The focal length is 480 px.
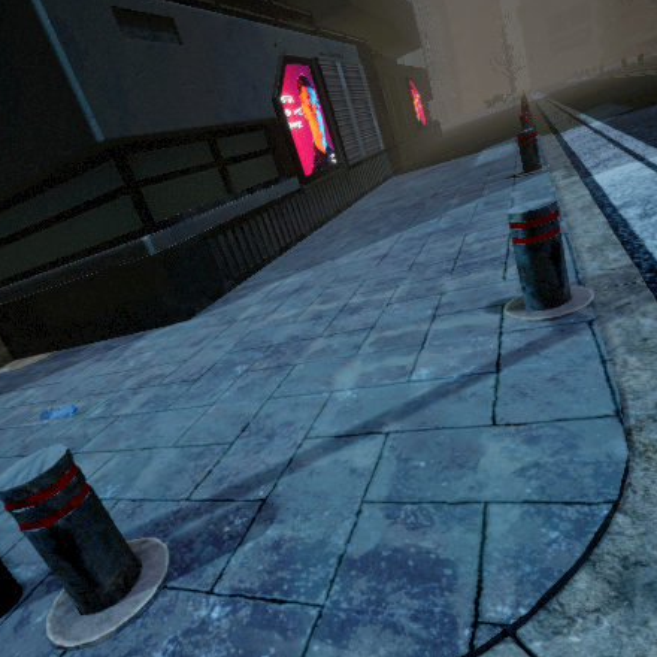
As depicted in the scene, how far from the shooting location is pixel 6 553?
2.08 meters

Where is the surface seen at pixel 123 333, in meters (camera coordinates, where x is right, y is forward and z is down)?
(-2.54, 5.80, 0.08)

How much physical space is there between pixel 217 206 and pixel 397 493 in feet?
19.5

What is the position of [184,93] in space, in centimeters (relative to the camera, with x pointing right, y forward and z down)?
(-183, 614, -296)

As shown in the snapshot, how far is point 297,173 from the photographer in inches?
340

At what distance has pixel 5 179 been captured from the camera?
5486 mm

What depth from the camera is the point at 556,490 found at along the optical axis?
1.46 m

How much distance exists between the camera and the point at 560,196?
203 inches

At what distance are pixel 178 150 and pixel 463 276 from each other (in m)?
4.53

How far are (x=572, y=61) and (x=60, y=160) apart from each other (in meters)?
92.1

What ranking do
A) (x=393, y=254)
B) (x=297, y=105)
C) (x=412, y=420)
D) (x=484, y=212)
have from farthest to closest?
(x=297, y=105) → (x=484, y=212) → (x=393, y=254) → (x=412, y=420)

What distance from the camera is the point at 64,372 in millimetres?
5034

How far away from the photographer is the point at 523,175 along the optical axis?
685cm

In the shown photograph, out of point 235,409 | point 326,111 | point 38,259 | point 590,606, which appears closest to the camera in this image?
point 590,606

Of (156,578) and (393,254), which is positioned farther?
(393,254)

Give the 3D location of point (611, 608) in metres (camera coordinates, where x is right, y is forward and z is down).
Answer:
(0.66, 1.11, 0.66)

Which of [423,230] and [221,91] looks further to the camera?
[221,91]

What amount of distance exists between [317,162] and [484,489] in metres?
8.93

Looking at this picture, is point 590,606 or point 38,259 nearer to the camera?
point 590,606

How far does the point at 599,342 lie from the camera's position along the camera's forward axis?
7.12ft

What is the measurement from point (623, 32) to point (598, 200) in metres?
61.2

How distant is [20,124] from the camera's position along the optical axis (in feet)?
16.7

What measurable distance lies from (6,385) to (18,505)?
15.9 ft
